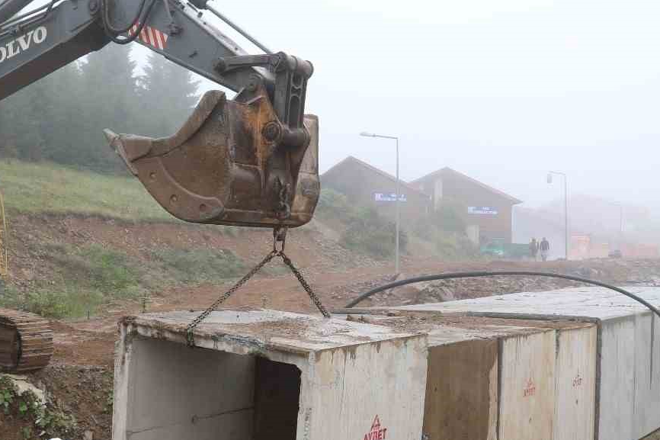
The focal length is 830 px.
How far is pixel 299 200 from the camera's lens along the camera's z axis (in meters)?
6.01

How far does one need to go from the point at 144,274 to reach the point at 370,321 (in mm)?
16611

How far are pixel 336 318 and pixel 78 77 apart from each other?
4140 cm

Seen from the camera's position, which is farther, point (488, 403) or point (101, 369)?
point (101, 369)

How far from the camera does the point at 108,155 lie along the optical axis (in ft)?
129

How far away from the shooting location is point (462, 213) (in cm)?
6043

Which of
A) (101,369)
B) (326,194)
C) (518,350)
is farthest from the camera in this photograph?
(326,194)

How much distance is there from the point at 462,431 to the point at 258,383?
2036 mm

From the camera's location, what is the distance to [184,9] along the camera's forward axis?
23.7 feet

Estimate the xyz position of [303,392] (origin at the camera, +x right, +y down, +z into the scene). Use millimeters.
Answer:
(-177, 1152, 5490)

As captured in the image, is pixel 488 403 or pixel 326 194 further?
pixel 326 194

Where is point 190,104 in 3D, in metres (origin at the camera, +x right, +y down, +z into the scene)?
(-9.51, -7.90, 56.32)

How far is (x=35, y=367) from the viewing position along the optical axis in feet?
34.3

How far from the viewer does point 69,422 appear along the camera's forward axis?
1017 cm

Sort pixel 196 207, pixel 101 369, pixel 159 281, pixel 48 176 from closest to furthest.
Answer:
pixel 196 207 < pixel 101 369 < pixel 159 281 < pixel 48 176

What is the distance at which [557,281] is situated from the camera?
33.9 metres

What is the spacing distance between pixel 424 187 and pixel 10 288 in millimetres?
48868

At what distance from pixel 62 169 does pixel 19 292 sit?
721 inches

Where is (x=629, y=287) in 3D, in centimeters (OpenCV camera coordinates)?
(693, 159, 2015)

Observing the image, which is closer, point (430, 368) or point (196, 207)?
point (196, 207)

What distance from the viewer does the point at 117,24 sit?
773cm

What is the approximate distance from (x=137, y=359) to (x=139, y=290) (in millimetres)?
16158

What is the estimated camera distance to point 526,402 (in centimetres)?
891
